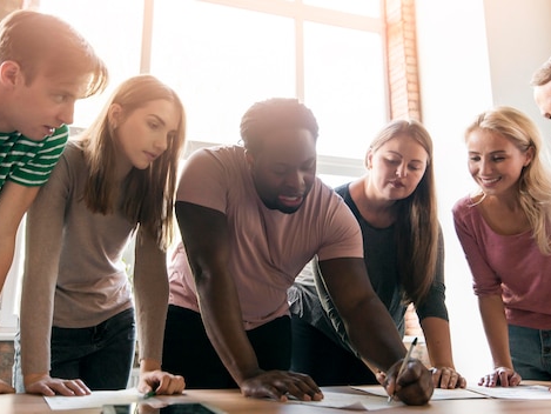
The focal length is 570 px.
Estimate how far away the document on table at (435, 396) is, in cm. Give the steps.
Edge pixels: (359, 391), (485, 395)
True span ~ 25.3 cm
Span in pixels = sqrt((485 - 359)**2 + (395 - 391)**2) = 126 px
Depth = focal length * true span / span in pixels = 570 * 25.3 / 126 = 114.5 cm
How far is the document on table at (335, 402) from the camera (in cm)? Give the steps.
Edge pixels: (291, 400), (390, 408)
True span ~ 16.8 cm
Span in pixels = sqrt((390 - 291)**2 + (408 - 400)**2) = 99 px
Depth = focal length * true span / span in pixels = 570 * 16.8 / 99 = 96.7 cm
